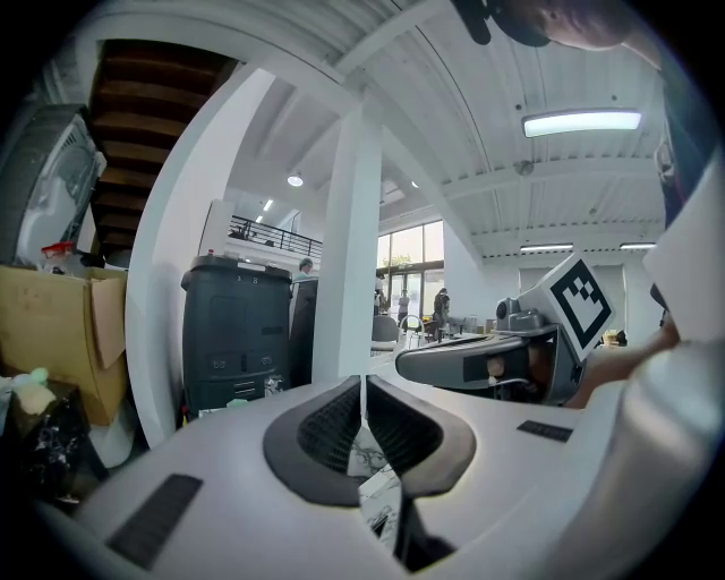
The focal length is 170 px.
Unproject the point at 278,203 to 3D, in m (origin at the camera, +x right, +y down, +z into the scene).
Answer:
(-2.924, -3.029, 5.173)

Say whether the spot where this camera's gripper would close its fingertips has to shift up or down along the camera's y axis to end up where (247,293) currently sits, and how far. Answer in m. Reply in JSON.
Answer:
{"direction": "up", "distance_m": 0.039}

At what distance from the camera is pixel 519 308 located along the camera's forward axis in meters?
0.14

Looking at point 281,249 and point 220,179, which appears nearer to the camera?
point 220,179

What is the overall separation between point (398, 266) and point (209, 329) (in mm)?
6323

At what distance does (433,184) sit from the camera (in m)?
1.77

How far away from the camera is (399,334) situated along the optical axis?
1626 mm

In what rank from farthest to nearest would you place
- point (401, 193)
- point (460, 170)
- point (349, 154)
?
point (401, 193) → point (460, 170) → point (349, 154)

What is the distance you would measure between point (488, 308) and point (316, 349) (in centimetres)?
560.2

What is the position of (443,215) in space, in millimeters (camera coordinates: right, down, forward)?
(1281, -1198, 2447)

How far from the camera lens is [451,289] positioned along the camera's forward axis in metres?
5.25

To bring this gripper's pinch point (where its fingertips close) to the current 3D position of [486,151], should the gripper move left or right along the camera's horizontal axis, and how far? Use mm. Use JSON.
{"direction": "right", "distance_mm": 1331}

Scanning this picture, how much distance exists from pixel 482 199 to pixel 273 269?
304.6 centimetres

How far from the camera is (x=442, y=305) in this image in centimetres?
465.5

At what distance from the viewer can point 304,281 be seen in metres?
1.24

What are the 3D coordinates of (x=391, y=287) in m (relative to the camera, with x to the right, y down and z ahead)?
(1.104, -0.146, 6.567)

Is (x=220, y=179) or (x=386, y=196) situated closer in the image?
(x=220, y=179)

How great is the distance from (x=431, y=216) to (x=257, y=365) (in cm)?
648.0

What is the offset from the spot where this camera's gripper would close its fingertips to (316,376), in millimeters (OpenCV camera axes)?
(-256, 407, 735)

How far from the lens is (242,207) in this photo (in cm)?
450.5

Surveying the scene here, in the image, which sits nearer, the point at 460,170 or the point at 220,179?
the point at 220,179

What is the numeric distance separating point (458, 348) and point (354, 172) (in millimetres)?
964

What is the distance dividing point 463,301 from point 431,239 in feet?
8.16

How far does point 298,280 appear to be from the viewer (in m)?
1.30

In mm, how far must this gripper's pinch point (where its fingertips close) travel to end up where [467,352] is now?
69

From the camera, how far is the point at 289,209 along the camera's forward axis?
5.50m

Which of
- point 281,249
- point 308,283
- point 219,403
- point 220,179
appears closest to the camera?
point 219,403
